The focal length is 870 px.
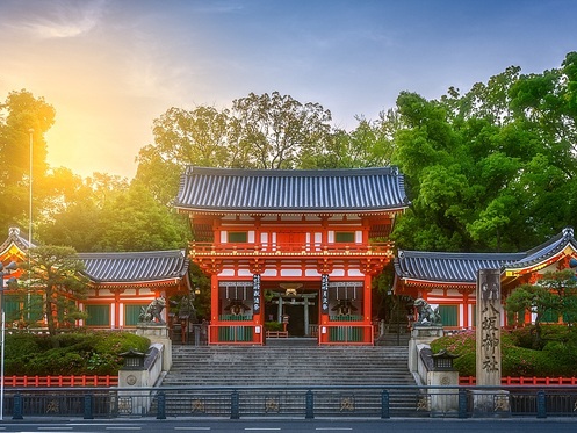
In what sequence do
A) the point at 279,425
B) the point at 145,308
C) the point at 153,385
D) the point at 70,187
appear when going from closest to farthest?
the point at 279,425 < the point at 153,385 < the point at 145,308 < the point at 70,187

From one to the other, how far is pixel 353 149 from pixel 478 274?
40694mm

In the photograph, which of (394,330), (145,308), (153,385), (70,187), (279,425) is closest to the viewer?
(279,425)

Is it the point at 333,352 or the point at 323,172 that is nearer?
the point at 333,352

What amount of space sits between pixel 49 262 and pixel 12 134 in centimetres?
1997

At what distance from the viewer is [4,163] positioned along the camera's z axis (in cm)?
5396

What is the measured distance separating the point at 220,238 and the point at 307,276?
496cm

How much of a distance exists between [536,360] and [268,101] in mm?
39586

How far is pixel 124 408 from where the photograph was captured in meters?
28.5

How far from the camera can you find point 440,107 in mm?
56455

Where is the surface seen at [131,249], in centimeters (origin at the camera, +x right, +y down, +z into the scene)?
(-1002, 208, 5586)

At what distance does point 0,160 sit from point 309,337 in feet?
71.5

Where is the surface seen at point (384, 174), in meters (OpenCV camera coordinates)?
(5.24, -2.27, 47.48)

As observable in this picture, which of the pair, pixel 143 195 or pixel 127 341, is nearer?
pixel 127 341

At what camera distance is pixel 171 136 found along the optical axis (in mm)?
68293

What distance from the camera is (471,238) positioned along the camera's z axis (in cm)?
5417

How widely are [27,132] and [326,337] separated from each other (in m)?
24.8

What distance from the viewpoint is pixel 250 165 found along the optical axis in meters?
67.7

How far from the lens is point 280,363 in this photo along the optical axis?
36.6 m

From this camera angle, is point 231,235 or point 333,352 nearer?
point 333,352

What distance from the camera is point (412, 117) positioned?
55151mm

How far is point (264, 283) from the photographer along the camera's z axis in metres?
45.4

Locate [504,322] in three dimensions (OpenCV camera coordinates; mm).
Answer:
(10435, 5105, 42139)
